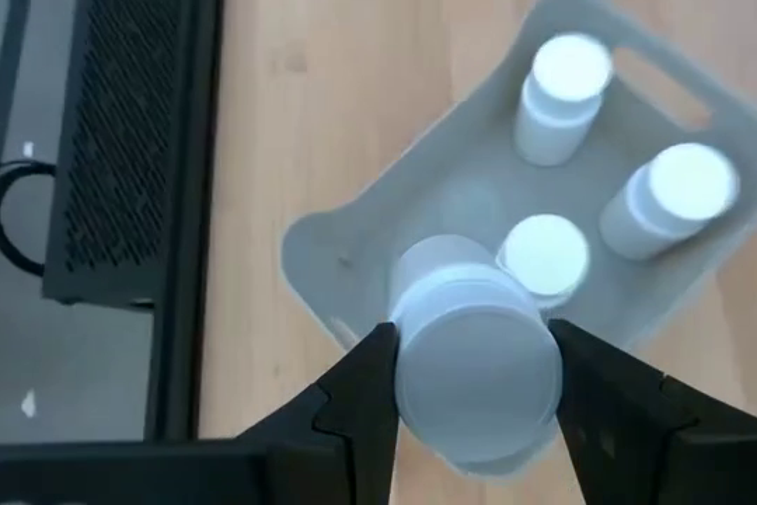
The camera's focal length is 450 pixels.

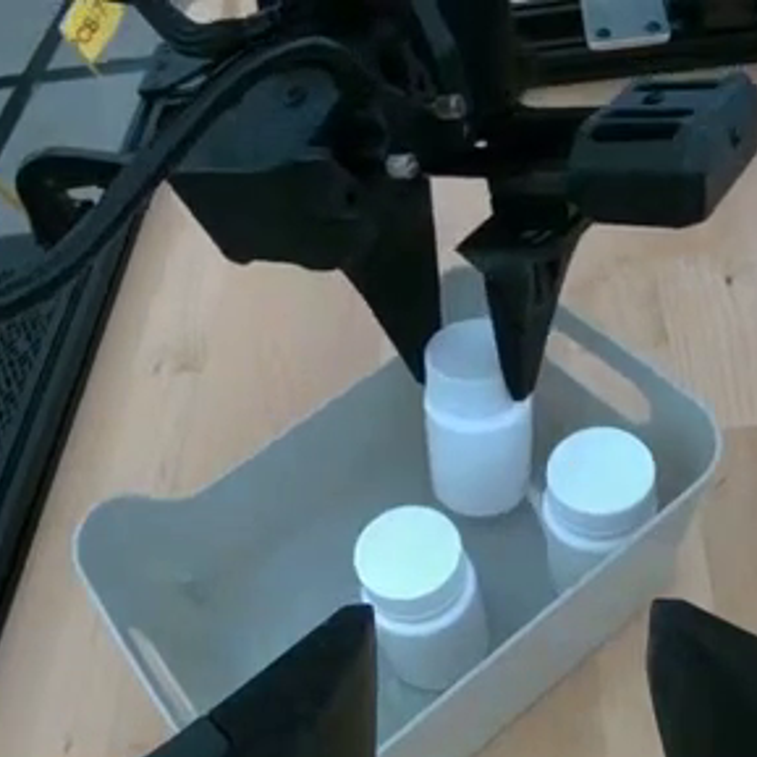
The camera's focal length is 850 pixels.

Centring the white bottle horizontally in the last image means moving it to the left.
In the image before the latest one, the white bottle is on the right.
